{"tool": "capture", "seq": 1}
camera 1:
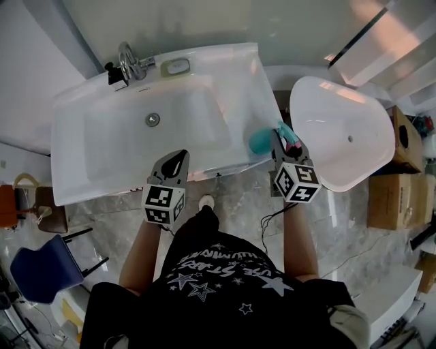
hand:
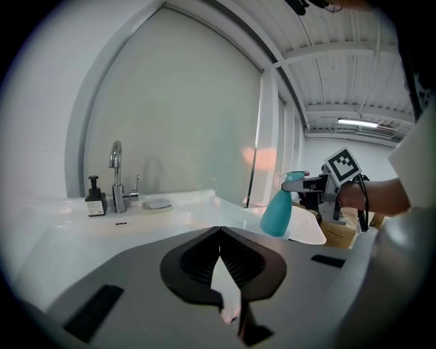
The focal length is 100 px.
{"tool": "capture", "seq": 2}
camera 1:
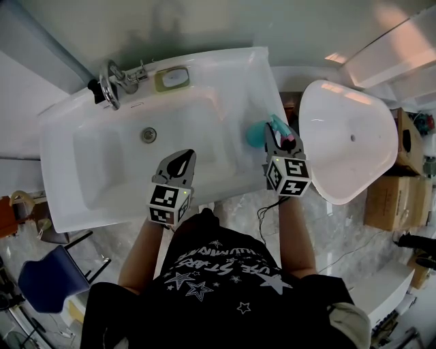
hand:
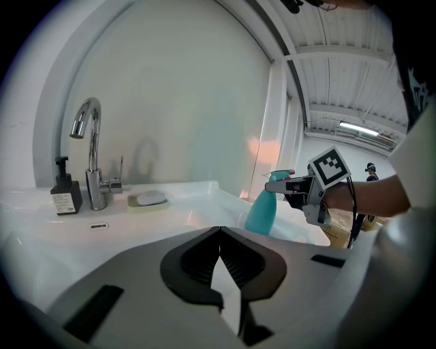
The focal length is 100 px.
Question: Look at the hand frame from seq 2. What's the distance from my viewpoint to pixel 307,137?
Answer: Maybe 282.1 cm.

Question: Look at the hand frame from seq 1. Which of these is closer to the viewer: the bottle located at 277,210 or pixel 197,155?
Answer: That's the bottle located at 277,210.

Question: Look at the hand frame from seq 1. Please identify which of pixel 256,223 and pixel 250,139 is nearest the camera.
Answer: pixel 256,223

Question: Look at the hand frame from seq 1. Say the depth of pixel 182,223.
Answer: It's 42.2 cm away.

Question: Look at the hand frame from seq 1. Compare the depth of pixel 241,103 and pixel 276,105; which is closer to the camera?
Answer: The closer one is pixel 241,103.

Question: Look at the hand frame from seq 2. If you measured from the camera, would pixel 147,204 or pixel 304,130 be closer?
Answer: I'd say pixel 147,204.

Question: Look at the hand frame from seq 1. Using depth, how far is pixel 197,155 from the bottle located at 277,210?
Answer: Looks like 62.1 cm.

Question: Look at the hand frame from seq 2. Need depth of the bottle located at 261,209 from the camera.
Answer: It's 26.7 cm away.

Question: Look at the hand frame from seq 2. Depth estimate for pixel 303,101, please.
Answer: 176.2 cm.

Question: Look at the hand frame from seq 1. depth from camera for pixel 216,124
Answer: The depth is 80.7 cm.

